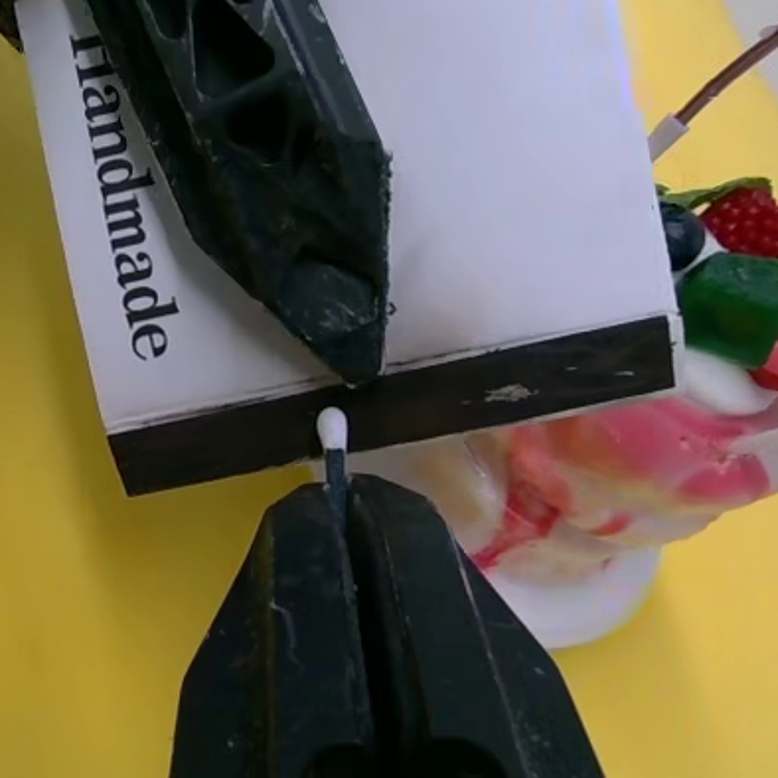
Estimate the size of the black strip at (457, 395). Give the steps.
Actual size: about 8.1 cm
Opposite edges: (118, 467), (671, 351)
Size in the image = sqrt((671 - 118)^2 + (467 - 351)^2) = 565 px
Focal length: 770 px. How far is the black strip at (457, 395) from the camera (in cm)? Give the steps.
Depth = focal length * actual size / size in the image = 770 * 8.1 / 565 = 11.0 cm
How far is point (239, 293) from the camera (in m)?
0.11
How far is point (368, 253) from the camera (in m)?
0.10
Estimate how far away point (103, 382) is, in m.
0.11
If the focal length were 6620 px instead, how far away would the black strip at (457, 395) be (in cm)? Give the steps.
Depth = focal length * actual size / size in the image = 6620 * 8.1 / 565 = 94.9 cm
